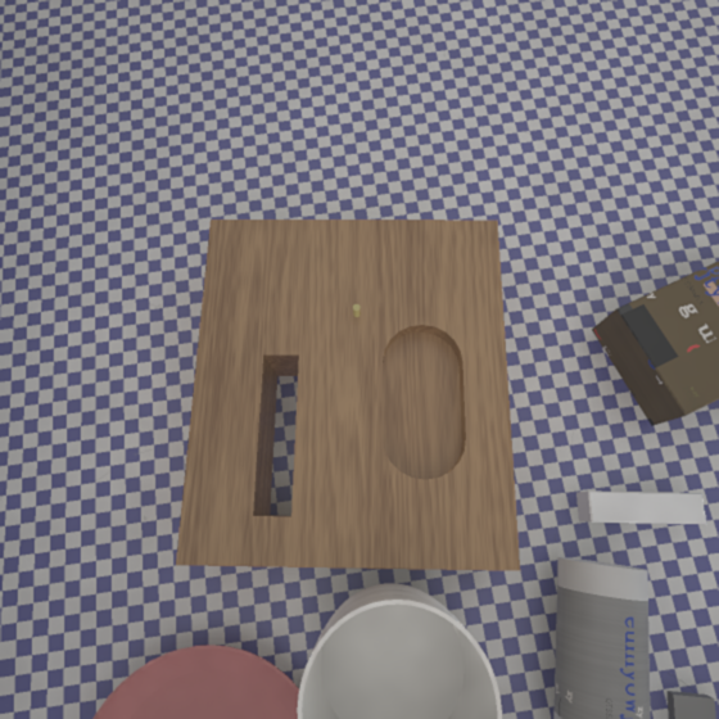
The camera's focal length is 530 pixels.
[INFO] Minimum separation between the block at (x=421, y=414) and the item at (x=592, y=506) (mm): 51
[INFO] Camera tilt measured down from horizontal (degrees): 74
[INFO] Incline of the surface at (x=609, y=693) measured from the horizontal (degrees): 13
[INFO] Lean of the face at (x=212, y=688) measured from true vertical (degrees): 90
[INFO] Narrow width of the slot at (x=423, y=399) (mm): 46
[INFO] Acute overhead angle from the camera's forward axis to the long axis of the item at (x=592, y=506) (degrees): 85
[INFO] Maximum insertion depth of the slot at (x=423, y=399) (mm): 13
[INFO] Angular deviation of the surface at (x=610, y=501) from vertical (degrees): 90
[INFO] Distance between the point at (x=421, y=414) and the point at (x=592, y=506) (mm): 113
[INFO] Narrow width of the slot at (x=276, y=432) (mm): 21
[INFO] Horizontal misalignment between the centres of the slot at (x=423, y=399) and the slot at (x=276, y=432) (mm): 84
